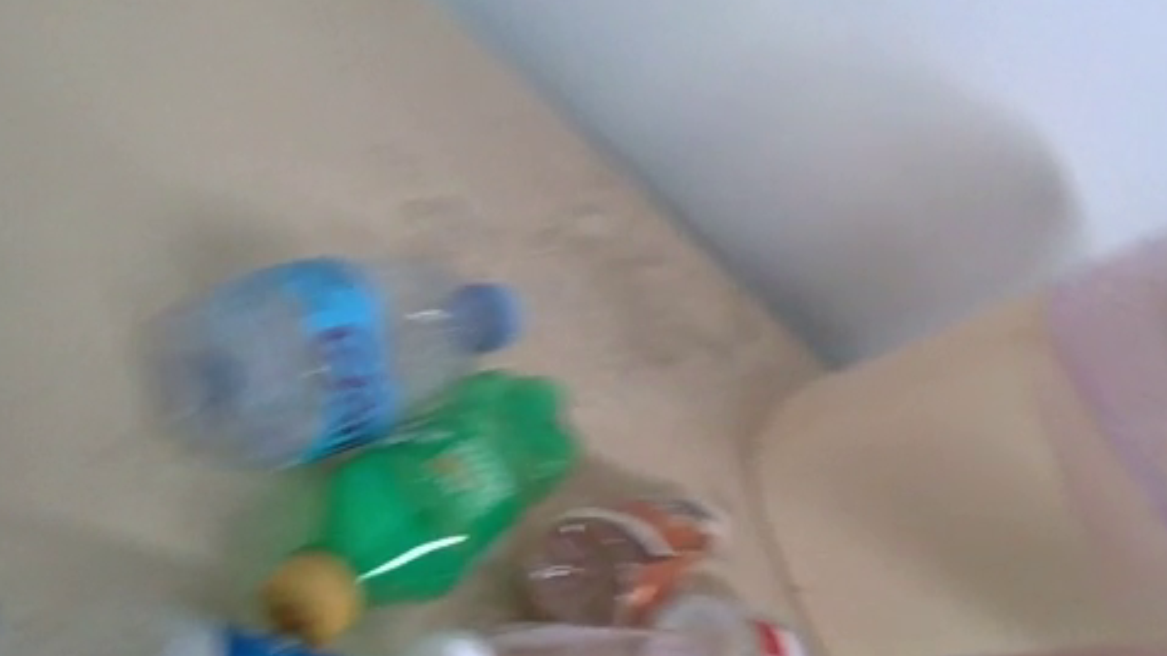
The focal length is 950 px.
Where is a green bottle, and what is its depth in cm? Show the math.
Pixel: (415, 506)
Opposite edges: (378, 446), (462, 575)
Size in the image = sqrt((462 - 378)^2 + (575 - 446)^2) = 154 px
Actual size: about 5.6 cm
Distance = focal length * actual size / size in the image = 950 * 5.6 / 154 = 34.5 cm
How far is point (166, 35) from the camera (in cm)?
36.9
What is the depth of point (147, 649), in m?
0.252
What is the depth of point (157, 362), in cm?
32.4
